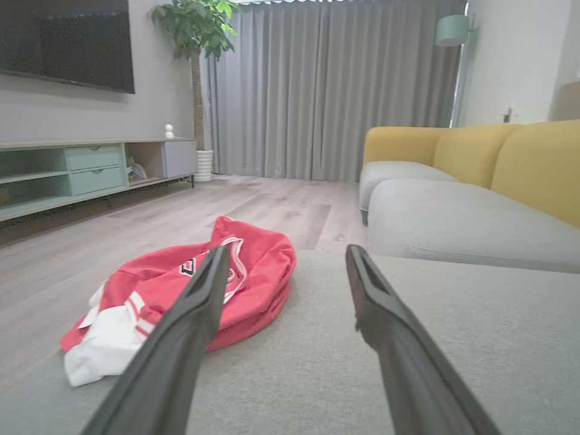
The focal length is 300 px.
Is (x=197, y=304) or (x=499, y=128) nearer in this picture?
(x=197, y=304)

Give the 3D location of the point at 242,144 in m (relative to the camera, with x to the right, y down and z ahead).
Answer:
(-0.630, -0.971, 3.989)

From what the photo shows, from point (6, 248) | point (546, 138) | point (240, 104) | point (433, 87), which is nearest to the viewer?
point (546, 138)

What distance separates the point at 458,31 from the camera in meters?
2.778

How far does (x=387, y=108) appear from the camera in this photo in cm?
354.9

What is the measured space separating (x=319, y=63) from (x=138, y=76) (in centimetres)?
201.4

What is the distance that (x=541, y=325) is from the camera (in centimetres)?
31.3

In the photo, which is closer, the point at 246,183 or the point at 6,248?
the point at 6,248

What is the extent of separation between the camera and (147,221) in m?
1.928

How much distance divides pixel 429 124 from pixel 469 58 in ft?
2.426

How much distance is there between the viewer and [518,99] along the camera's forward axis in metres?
1.965

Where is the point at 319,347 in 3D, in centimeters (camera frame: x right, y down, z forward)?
(2.9, 12.7, 28.3)

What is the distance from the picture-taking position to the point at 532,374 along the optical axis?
9.80 inches

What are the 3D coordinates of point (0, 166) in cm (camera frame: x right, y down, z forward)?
(-164.5, -29.5, 161.1)

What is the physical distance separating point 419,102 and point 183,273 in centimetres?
373.8

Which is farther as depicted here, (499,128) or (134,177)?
(134,177)

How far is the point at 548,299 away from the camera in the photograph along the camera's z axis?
36.7cm

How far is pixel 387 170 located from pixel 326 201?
0.708 metres

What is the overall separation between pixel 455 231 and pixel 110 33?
8.936 feet

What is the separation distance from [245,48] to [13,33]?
8.481ft

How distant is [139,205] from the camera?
2319 millimetres

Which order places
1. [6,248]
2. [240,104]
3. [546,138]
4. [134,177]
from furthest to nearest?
[240,104]
[134,177]
[6,248]
[546,138]

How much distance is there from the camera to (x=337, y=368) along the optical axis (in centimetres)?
25.9
